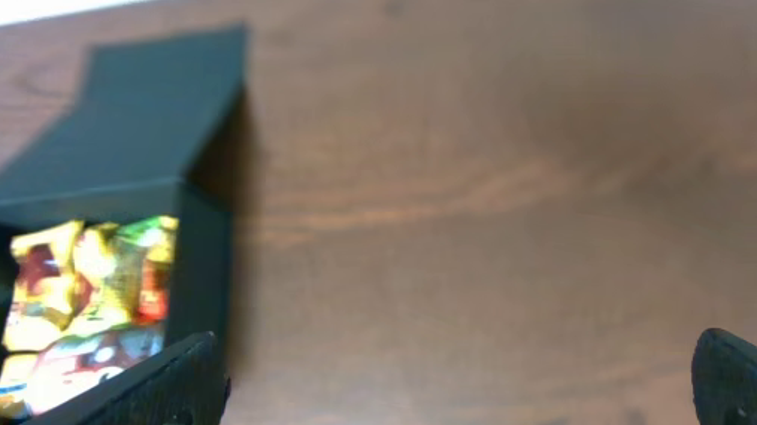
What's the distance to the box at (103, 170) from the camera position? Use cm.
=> The box sits about 42.0 centimeters away.
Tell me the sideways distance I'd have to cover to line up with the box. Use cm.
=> Approximately 30.7 centimeters to the left.
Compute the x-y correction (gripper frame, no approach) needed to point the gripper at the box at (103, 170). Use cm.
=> Shift 30.7 centimeters to the left and 8.7 centimeters down.
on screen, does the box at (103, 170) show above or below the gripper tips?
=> The box at (103, 170) appears above the gripper tips in the picture.
